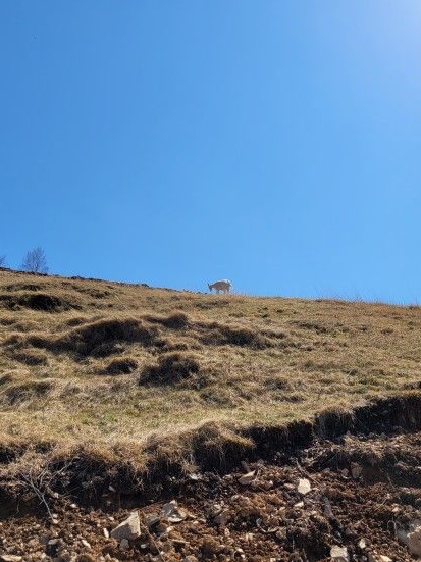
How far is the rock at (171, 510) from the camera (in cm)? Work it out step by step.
Endpoints: (160, 514), (186, 514)
Physical span ≈ 28.8 cm
Span in the image = 186 − 160 = 26 px
Focal length ≈ 540 px
Depth = focal length × physical span / span in the image = 540 × 28.8 / 26 = 598.2 cm
